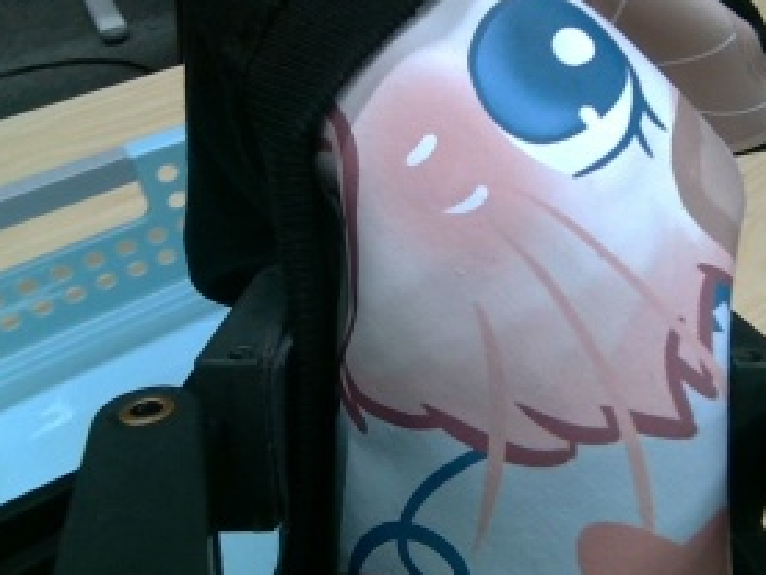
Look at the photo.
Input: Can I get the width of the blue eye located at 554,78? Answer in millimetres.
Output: I'd say 20 millimetres.
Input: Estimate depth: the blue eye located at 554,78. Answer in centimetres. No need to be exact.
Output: Estimated at 6 centimetres.
